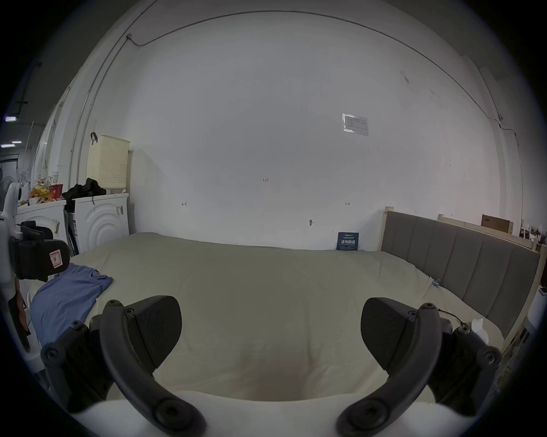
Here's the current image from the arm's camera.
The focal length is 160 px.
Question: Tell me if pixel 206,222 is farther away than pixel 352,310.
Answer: yep

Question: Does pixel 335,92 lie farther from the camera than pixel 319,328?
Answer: yep

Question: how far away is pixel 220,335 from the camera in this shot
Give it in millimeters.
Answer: Pixel 220,335 lies at roughly 332 millimeters from the camera.

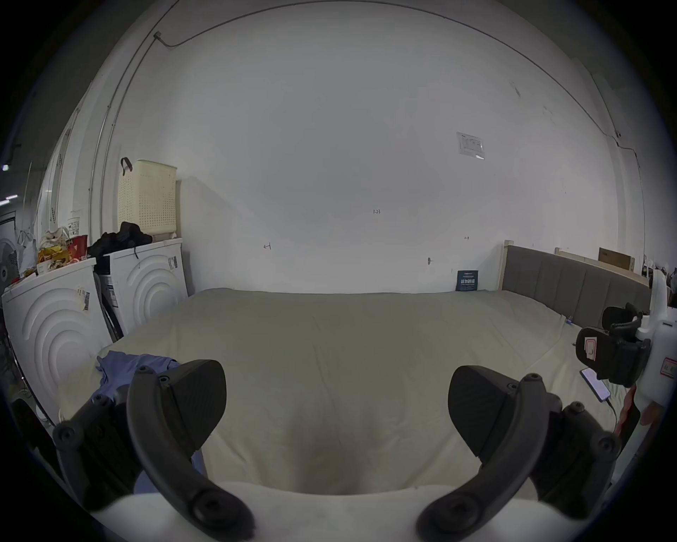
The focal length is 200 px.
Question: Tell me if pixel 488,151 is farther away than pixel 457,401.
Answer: yep

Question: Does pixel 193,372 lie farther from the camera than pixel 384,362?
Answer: nope

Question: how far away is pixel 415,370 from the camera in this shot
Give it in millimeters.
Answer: Pixel 415,370 lies at roughly 472 millimeters from the camera.

